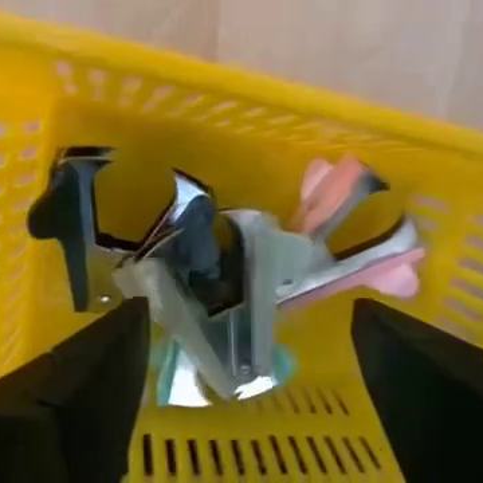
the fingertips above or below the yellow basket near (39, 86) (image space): below
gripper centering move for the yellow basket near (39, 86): left: 5.4cm, then up: 5.6cm
